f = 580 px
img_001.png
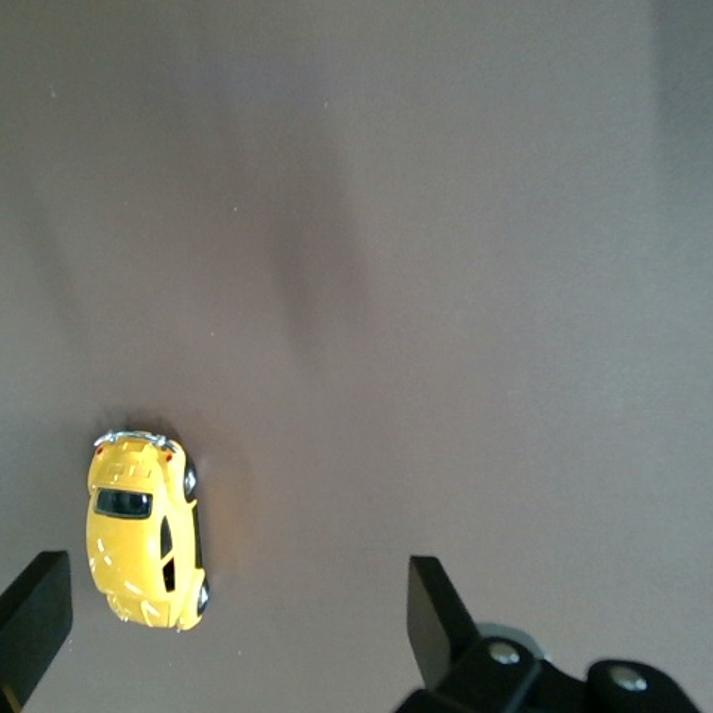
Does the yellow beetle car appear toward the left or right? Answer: Left
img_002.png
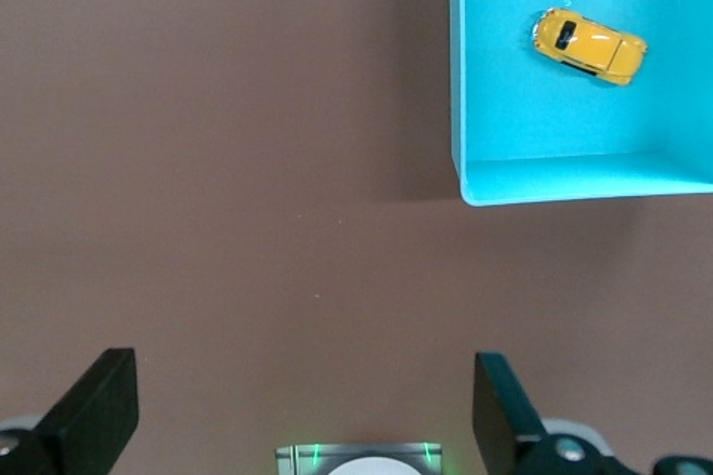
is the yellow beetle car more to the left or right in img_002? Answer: Right
